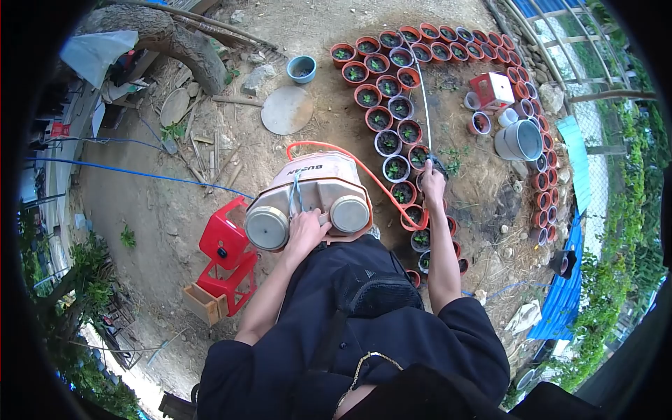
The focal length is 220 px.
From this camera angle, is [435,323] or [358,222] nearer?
[435,323]

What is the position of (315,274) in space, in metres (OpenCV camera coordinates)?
(-0.073, 0.133, 0.473)

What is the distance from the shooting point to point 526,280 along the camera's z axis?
1626mm

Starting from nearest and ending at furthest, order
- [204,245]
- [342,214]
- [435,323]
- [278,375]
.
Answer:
[278,375]
[435,323]
[342,214]
[204,245]

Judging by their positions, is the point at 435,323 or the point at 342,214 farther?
the point at 342,214

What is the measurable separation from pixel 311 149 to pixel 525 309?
2.83 metres

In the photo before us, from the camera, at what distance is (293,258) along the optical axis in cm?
46.8

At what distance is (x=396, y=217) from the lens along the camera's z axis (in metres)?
1.47

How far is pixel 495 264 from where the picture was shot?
1566 millimetres

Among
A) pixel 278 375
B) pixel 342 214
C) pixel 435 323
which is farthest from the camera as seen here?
pixel 342 214

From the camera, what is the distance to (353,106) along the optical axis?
1.32 meters

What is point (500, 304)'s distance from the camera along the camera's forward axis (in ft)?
5.45

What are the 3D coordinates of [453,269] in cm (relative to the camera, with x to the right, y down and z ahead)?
(26.3, 13.3, 47.9)

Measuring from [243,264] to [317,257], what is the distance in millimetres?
962

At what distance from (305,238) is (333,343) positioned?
0.29 m

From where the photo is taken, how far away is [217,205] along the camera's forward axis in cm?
135.2

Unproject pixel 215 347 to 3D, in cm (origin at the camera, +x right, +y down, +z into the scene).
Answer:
(-22.6, 22.7, 26.7)

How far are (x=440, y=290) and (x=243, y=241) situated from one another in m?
0.95

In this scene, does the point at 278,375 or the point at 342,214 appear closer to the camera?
the point at 278,375

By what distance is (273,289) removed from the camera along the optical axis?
431mm

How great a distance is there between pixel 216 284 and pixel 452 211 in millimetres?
1662

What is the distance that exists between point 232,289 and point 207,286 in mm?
161

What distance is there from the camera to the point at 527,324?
1.81 metres
